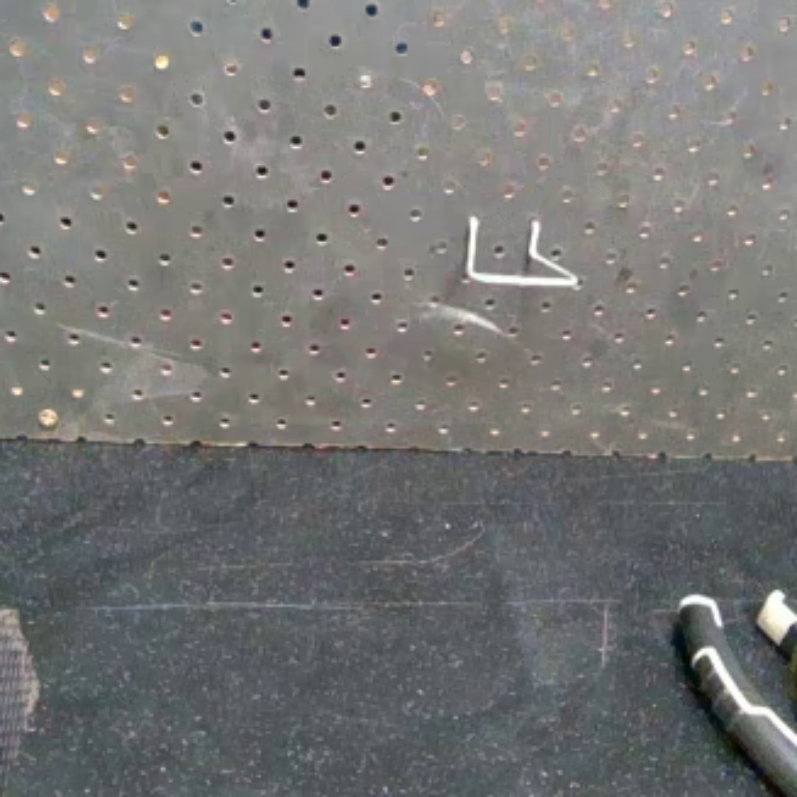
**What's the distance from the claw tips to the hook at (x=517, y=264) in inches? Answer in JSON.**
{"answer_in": 10.7}

